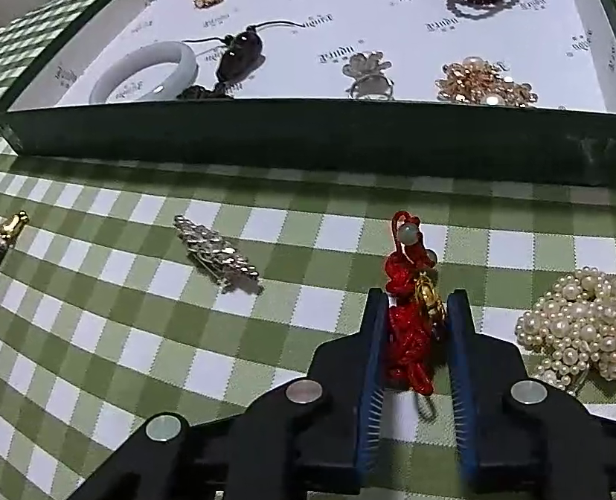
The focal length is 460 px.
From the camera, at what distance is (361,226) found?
0.156 meters

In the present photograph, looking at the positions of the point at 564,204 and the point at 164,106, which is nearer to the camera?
the point at 564,204

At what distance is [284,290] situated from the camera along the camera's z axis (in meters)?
0.150

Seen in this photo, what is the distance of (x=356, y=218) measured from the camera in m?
0.159

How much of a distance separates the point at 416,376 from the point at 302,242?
0.063 meters

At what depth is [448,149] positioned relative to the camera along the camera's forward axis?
14.5 centimetres

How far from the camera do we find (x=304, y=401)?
76 mm

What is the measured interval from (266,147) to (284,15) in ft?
0.428

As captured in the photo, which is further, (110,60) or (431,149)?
(110,60)

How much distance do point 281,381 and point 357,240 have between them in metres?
0.053

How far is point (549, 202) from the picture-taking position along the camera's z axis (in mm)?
142

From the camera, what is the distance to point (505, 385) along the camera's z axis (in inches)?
2.97

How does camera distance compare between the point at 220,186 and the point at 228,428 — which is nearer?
the point at 228,428

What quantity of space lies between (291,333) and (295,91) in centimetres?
11.9

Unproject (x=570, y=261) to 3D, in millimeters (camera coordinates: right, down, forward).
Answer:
(82, 5, 128)

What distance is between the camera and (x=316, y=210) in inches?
6.48

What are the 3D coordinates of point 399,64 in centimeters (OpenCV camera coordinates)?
(4.1, -8.7, 20.0)

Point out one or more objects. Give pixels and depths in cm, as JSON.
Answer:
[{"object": "gold bead", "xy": [428, 298], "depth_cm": 11.8}, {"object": "silver brooch", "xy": [218, 263], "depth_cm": 15.2}]
